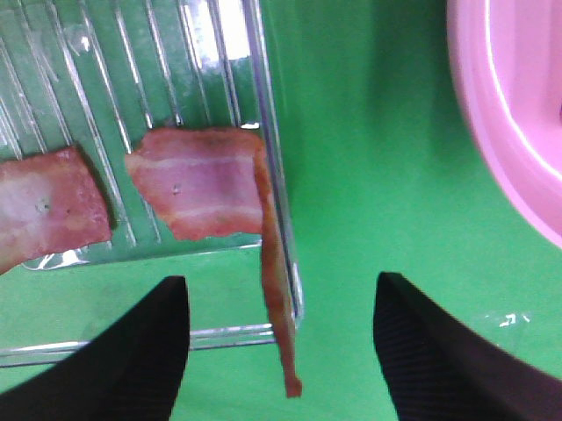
### Find the depth of the spot at (162, 25). Answer in a sentence.
The photo places the spot at (162, 25) at a depth of 15.1 centimetres.

### Tell me the distance between the camera and the spot at (116, 400). Answer in a sentence.
As far as I can tell, the spot at (116, 400) is 7.1 centimetres from the camera.

### Distance between the spot at (277, 158) and the spot at (306, 324) please
Answer in a sentence.
The segment joining the spot at (277, 158) and the spot at (306, 324) has a length of 8.9 centimetres.

### Give the depth of the spot at (407, 89) relative to the camera. Answer in a sentence.
The spot at (407, 89) appears at a camera distance of 16.0 centimetres.

### Between the spot at (189, 91) and the spot at (116, 400), what's the distance? Answer in a sentence.
The actual distance between the spot at (189, 91) and the spot at (116, 400) is close to 11.4 centimetres.

### the depth at the spot at (306, 324)? Answer in a sentence.
From the lens, the spot at (306, 324) is about 21.2 centimetres away.

### What's the depth of the spot at (277, 158) in this frame? Answer in a sentence.
Seen from the camera, the spot at (277, 158) lies at a depth of 17.2 centimetres.

### camera to the spot at (189, 91) distance pls
Answer in a sentence.
The photo places the spot at (189, 91) at a depth of 16.0 centimetres.

